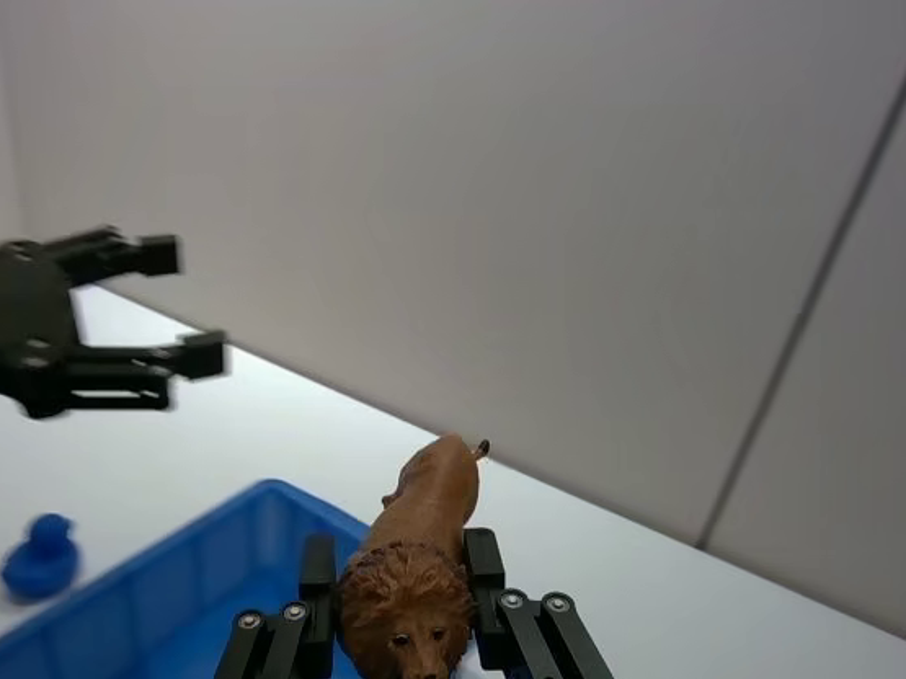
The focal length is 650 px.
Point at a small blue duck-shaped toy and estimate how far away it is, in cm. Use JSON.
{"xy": [41, 567], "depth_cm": 41.4}
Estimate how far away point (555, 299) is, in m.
0.536
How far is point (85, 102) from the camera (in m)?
0.801
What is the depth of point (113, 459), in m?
0.562
